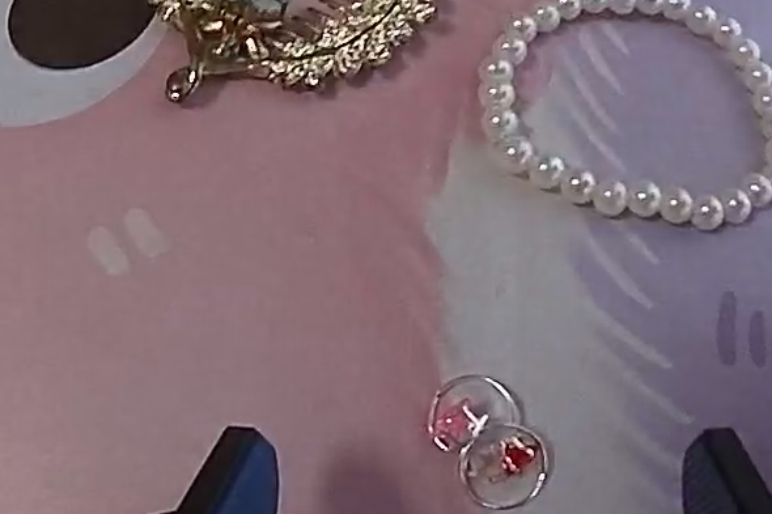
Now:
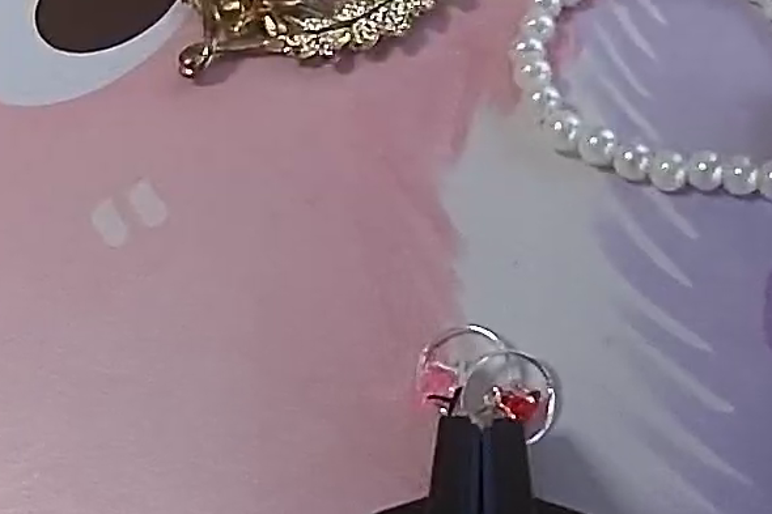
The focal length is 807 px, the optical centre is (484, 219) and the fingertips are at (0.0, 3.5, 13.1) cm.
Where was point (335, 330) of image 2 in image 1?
[338, 359]
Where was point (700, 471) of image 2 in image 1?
[667, 476]
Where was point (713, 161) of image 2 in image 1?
[684, 197]
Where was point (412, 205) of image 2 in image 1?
[401, 235]
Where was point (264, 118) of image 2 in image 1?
[252, 145]
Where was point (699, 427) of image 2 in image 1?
[664, 436]
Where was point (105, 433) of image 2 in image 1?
[122, 462]
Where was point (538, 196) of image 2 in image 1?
[515, 224]
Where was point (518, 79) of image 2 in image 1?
[487, 102]
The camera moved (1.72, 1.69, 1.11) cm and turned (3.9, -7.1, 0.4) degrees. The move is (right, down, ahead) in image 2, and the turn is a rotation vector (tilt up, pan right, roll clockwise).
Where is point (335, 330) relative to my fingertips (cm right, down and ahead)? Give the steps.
Match in image 1: (338, 359)
Lens distortion: small
Without the rotation = (338, 359) rotated by (-3.9, 7.1, -0.4) degrees = (439, 415)
Parallax in x = 439 − 335 = 104 px
Pixels from centre = 439 − 484 = -45 px
Depth = (focal length × move right − pixels from centre × move ahead) / parallax = (807 × 1.72 − (-45) × 1.11) / 104 = (1388.04 − (-49.95)) / 104 = 1437.99 / 104 = 13.8 cm
Right of the camera = (x − centre x) × depth / focal length = (335 − 484) × 13.8 / 807 = -2.5 cm
Down from the camera = (y − centre y) × depth / focal length = (330 − 219) × 13.8 / 807 = 1.9 cm
From the fingertips = (right, down, depth) − fingertips = (-2.5, 1.9, 13.8) − (0.0, 3.5, 13.1) = (-2.5, -1.6, 0.7) cm
Between the fingers? maybe
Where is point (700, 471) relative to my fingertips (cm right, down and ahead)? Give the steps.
Match in image 1: (667, 476)
Lens distortion: significant, but it mostly cancels in the depth
Without the rotation = (667, 476) rotated by (-3.9, 7.1, -0.4) degrees = (784, 547)
Parallax in x = 784 − 700 = 84 px
Pixels from centre = 784 − 484 = 300 px
Depth = (focal length × move right − pixels from centre × move ahead) / parallax = (807 × 1.72 − 300 × 1.11) / 84 = (1388.04 − 333) / 84 = 1055.04 / 84 = 12.6 cm
Right of the camera ≈ 3.6 cm
Down from the camera ≈ 4.2 cm
From the fingertips = (right, down, depth) − fingertips = (3.6, 4.2, 12.6) − (0.0, 3.5, 13.1) = (3.6, 0.7, -0.5) cm
Between the fingers? maybe
